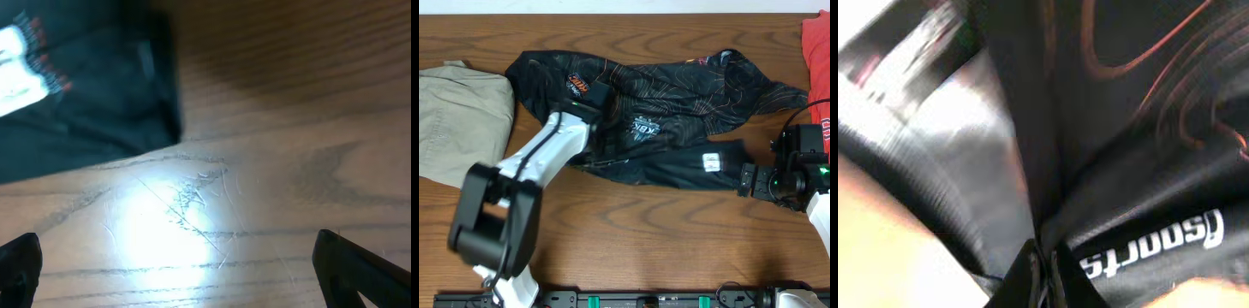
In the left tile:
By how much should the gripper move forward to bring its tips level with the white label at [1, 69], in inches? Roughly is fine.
Estimated 4 inches.
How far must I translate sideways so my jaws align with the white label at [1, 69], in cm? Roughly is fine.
Roughly 11 centimetres left for the white label at [1, 69].
